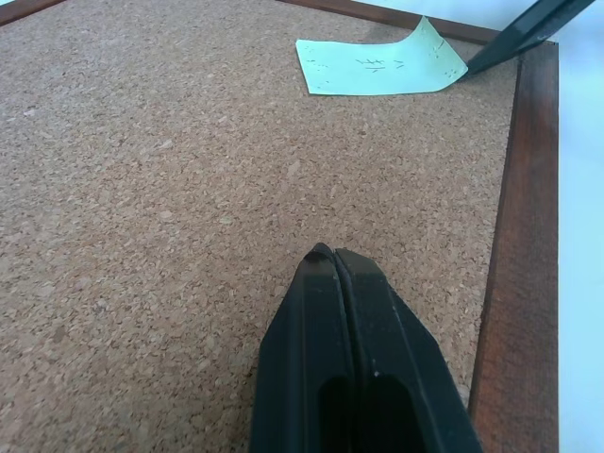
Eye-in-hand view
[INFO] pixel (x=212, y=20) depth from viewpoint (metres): 0.208
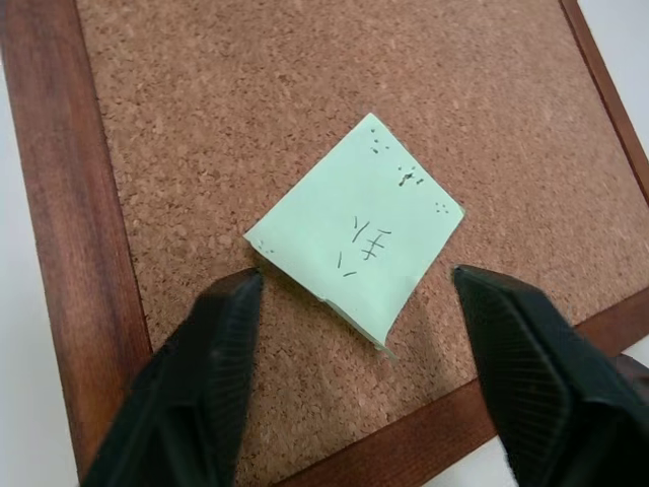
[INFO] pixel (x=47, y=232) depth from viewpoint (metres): 0.085
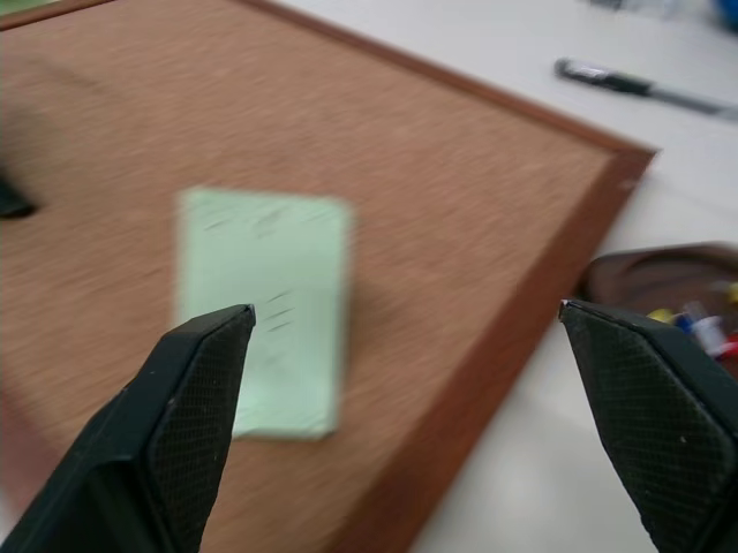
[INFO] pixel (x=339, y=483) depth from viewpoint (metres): 0.125
